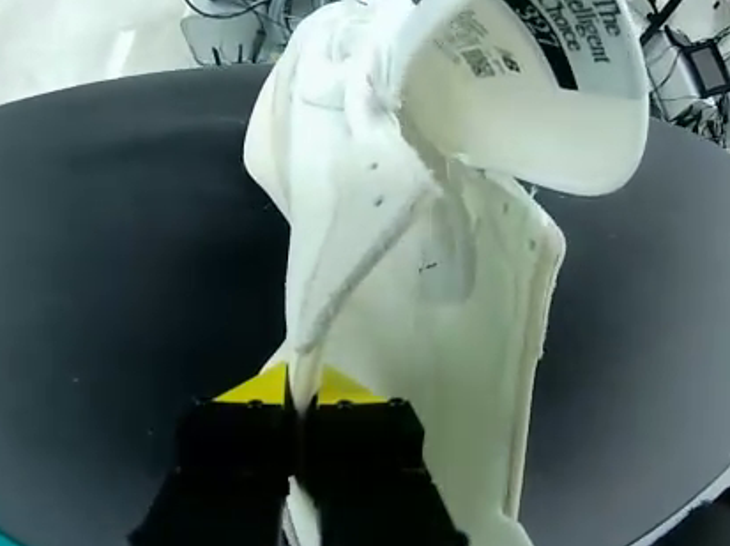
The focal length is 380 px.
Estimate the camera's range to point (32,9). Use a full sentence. Point (32,9) sits 99.4 centimetres from the camera.
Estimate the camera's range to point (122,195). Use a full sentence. Point (122,195) sits 20.3 centimetres from the camera.
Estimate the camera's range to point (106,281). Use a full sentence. Point (106,281) sits 19.3 centimetres from the camera.
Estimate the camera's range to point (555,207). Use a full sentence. Point (555,207) sits 23.7 centimetres from the camera.
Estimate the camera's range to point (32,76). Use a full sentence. Point (32,76) sits 95.1 centimetres from the camera.
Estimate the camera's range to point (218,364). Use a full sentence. Point (218,364) sits 19.5 centimetres from the camera.
